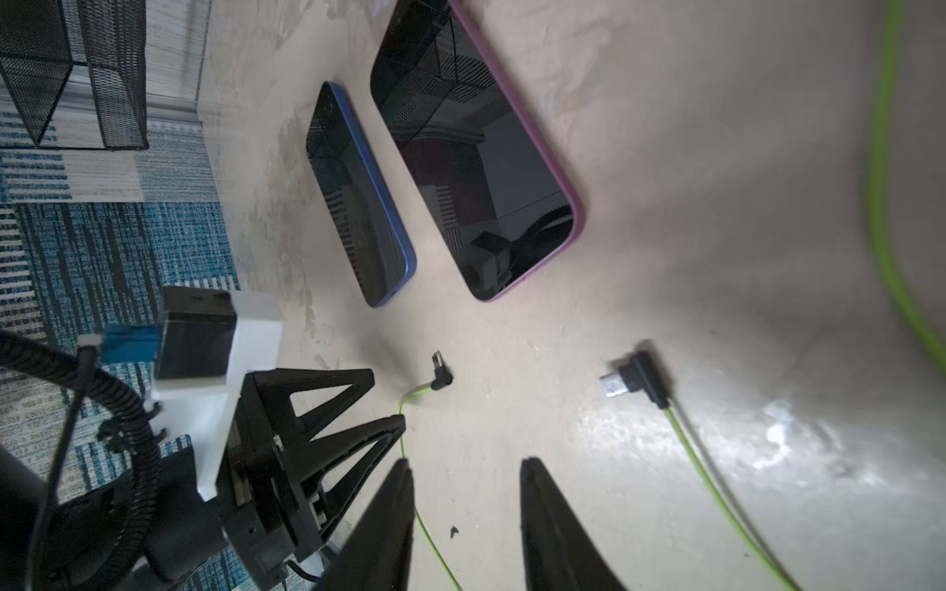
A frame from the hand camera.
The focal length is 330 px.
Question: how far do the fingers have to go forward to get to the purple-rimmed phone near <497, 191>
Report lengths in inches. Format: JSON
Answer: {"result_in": 3.9}

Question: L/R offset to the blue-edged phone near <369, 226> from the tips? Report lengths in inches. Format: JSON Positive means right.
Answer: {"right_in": -2.9}

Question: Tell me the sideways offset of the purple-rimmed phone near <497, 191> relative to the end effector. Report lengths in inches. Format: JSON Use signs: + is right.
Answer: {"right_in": 0.5}

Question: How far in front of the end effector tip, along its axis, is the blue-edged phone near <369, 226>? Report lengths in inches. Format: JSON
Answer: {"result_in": 6.9}

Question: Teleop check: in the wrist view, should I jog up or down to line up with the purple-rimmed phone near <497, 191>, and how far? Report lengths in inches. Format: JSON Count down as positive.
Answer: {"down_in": -2.3}

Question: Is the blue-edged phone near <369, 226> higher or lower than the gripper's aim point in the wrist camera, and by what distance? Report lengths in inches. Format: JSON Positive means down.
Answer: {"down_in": -0.8}

